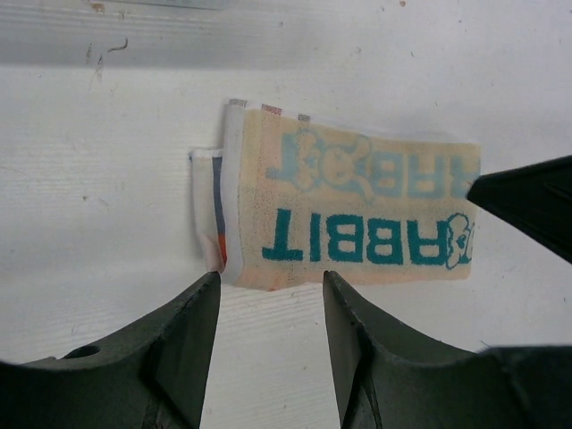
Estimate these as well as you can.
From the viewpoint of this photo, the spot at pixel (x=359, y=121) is 31.6 centimetres away.
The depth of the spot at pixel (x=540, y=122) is 40.0 centimetres.
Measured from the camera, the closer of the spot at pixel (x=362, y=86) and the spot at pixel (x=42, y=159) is the spot at pixel (x=42, y=159).
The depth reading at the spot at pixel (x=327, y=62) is 30.3 centimetres.
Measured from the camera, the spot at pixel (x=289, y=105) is 29.1 centimetres away.
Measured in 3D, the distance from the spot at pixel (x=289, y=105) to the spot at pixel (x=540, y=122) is 31.1 centimetres.
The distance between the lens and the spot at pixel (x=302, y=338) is 30.4 centimetres.
